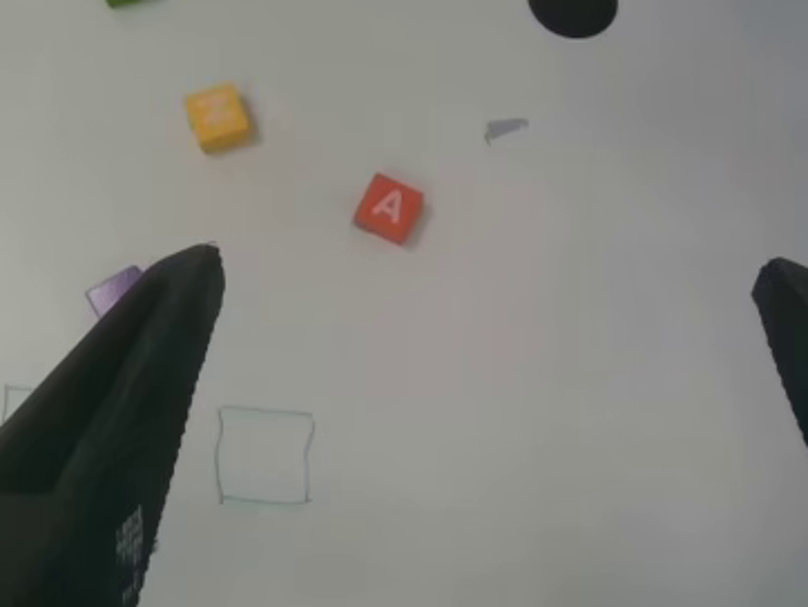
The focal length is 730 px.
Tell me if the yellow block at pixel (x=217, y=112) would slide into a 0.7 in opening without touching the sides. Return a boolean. false
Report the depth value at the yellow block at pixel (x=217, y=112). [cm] approx. 40.4 cm
